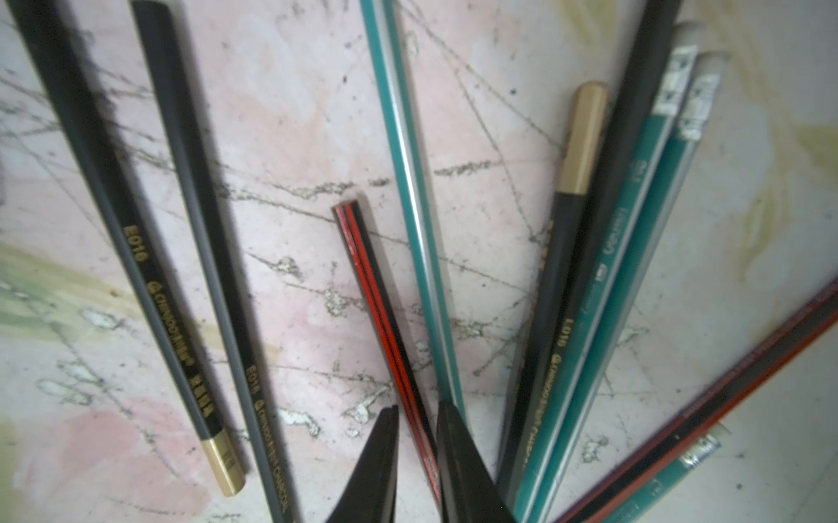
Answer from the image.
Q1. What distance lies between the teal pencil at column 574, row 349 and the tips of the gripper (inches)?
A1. 2.1

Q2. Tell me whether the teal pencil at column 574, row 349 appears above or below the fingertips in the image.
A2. above

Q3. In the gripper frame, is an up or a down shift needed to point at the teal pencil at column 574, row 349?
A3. up

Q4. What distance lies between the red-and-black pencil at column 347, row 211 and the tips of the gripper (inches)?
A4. 2.6

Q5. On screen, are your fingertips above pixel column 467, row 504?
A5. yes

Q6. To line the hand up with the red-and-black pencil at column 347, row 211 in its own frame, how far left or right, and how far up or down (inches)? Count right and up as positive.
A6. [-0.7, 2.5]

